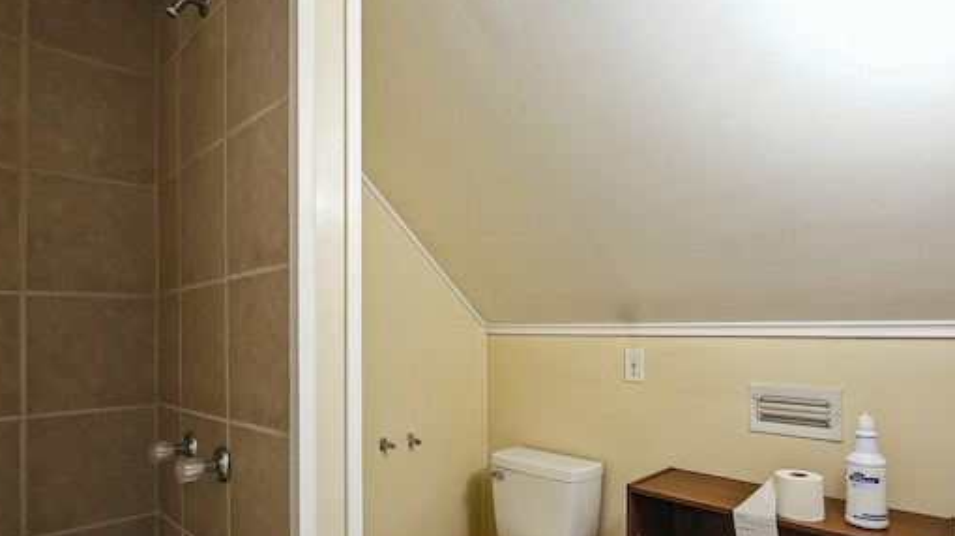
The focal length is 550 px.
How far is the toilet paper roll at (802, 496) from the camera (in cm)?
133.1
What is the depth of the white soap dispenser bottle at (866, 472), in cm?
129.1
